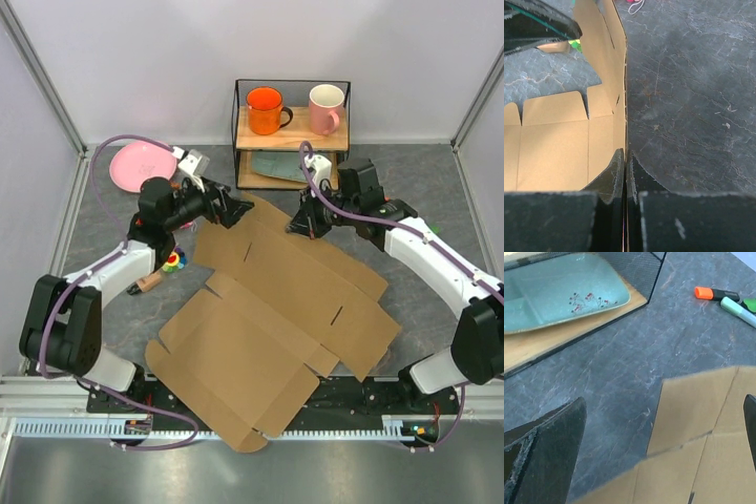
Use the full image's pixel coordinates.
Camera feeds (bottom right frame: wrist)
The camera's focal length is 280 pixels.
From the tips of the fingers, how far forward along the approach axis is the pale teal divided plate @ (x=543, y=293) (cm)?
26.3 centimeters
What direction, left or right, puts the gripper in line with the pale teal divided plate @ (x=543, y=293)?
left
